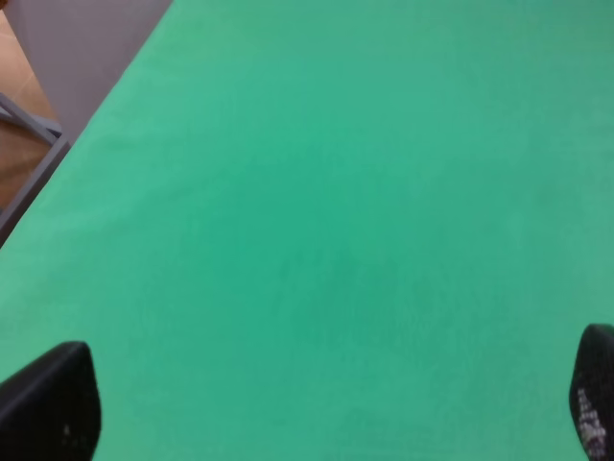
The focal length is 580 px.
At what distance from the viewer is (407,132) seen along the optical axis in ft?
1.459

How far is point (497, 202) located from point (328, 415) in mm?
194

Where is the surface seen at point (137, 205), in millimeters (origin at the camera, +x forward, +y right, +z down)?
(397, -119, -20)

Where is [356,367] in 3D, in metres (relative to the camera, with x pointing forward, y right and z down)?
(0.348, 0.027, 0.079)

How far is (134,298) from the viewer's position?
0.362 m

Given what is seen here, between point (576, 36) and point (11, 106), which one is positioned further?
point (11, 106)

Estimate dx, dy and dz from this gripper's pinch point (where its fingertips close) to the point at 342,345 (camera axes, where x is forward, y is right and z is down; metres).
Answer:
(0.231, 0.015, 0.037)

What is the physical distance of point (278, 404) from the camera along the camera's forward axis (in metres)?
0.334

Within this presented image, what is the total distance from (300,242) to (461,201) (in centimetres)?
12.0

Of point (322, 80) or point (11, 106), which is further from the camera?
point (11, 106)

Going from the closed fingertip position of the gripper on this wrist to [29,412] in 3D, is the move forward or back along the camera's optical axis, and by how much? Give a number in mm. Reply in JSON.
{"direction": "back", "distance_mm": 26}

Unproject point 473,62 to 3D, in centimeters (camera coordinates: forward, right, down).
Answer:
(48.7, 13.4, -14.2)

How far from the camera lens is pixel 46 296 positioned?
0.360 meters

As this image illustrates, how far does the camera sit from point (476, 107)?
1.515 ft

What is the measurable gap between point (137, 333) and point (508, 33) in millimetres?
394

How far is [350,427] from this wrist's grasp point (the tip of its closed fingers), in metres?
0.222

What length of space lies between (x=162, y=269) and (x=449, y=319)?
185 millimetres

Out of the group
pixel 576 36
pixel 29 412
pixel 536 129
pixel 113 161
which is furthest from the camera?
pixel 576 36

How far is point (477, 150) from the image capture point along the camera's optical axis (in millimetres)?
439

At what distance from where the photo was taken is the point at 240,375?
0.342 m

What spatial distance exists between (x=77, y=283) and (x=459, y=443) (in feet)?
0.810

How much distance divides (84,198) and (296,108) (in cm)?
16.9

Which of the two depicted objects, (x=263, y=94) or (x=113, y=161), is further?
(x=263, y=94)

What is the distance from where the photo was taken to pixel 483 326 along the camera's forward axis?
0.366 m

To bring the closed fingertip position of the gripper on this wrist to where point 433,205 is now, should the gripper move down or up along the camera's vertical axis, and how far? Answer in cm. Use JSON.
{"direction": "up", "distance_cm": 5.1}

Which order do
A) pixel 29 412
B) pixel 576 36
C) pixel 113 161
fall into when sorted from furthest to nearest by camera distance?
1. pixel 576 36
2. pixel 113 161
3. pixel 29 412

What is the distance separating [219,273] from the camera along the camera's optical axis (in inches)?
14.74
